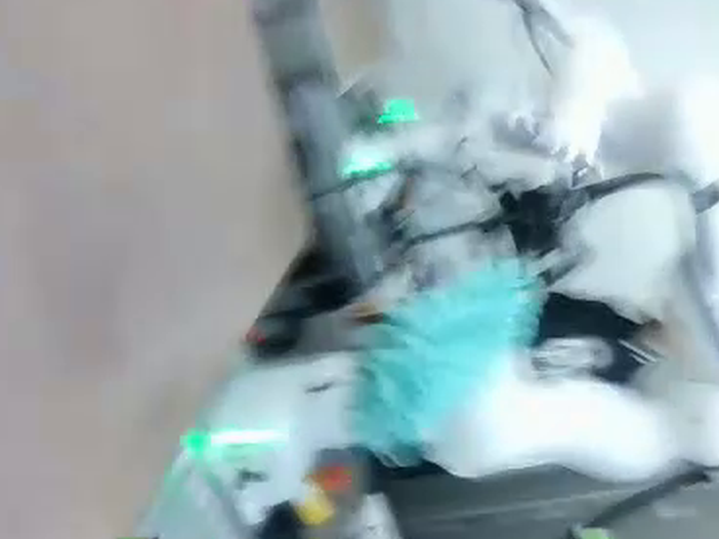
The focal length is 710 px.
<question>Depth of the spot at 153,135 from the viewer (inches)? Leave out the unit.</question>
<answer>26</answer>
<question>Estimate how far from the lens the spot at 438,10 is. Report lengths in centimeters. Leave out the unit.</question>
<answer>282</answer>
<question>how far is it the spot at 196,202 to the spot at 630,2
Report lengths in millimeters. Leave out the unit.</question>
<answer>2600</answer>
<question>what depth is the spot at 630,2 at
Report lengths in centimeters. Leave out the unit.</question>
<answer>273</answer>
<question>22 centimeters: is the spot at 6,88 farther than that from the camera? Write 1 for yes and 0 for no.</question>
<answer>1</answer>
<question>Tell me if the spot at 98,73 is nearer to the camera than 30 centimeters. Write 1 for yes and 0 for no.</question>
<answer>0</answer>
